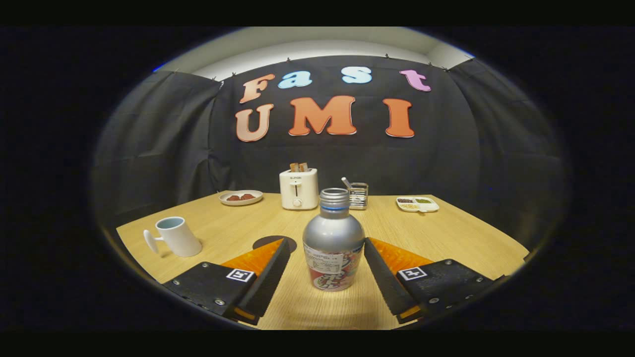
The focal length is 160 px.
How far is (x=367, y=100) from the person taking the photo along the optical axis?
2.539ft

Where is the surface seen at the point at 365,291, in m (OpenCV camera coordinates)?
(0.066, 0.186, 0.190)

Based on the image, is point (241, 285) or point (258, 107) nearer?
point (241, 285)

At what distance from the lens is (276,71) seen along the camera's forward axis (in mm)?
809

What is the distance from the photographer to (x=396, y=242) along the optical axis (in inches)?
12.91

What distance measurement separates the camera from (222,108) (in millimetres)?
889

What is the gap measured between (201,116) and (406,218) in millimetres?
1369

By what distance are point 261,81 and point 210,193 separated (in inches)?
38.43

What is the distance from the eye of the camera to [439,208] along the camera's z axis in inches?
19.27

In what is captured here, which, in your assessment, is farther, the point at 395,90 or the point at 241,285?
the point at 395,90

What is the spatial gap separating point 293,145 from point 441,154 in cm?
89.8

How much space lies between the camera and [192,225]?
0.396 metres

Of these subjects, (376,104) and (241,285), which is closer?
(241,285)

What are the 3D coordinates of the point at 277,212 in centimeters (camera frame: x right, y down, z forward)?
(-16.1, 11.5, 55.9)

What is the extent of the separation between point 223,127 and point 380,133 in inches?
40.88

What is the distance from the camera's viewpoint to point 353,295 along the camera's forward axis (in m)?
0.185

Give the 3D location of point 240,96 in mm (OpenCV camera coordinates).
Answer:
(-597, -738, 898)

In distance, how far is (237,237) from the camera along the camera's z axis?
0.367 metres

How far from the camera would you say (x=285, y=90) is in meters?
0.839

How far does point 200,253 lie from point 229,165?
0.924 meters

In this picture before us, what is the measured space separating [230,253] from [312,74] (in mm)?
1096
